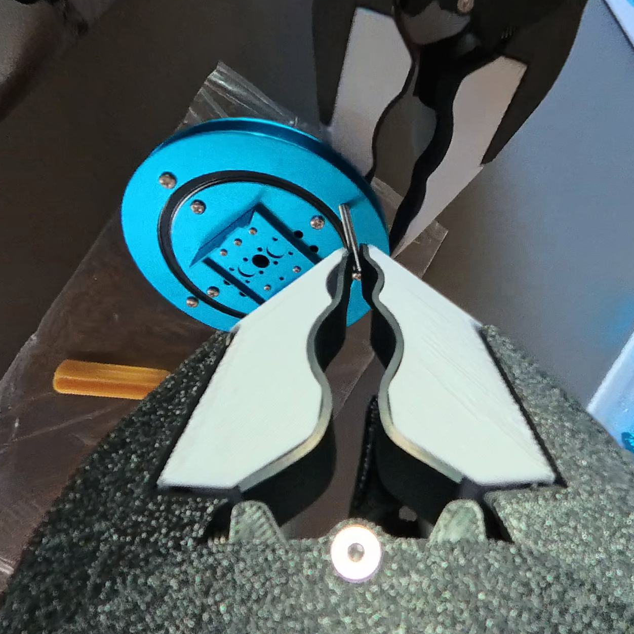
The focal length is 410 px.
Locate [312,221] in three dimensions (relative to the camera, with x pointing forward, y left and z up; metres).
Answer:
(0.171, 0.000, 0.042)

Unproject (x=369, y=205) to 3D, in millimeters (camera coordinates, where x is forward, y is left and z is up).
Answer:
(163, -23, 47)

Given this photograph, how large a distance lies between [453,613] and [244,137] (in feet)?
0.488

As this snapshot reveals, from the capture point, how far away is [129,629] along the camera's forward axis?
5.0cm

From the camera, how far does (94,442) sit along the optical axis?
0.813ft

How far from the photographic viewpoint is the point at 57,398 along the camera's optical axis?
239 millimetres

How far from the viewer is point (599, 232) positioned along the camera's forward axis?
12.17 inches

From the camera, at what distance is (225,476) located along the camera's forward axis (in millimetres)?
68

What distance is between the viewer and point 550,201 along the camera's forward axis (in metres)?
0.292

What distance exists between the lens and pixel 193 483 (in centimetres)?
6.8

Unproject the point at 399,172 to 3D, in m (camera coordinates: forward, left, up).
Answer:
(0.260, -0.057, 0.098)

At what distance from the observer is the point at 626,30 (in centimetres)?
27.6

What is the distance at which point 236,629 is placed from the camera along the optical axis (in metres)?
0.049
